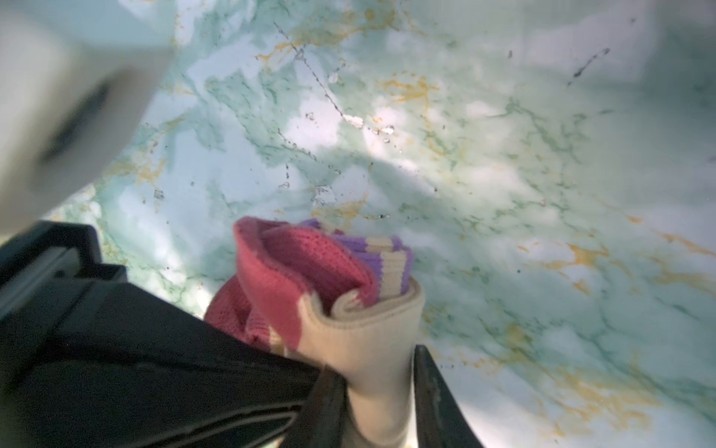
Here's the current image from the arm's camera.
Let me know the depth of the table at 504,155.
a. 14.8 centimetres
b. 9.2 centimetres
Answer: b
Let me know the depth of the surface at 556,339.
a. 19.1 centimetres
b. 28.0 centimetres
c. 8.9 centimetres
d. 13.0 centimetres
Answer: c
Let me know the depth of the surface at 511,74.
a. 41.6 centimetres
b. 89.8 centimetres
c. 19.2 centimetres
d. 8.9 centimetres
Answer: d
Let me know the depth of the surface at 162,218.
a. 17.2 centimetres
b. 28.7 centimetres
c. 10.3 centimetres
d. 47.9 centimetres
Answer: a
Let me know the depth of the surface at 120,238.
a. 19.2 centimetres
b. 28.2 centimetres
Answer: a
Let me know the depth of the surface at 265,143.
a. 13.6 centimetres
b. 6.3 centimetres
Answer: a
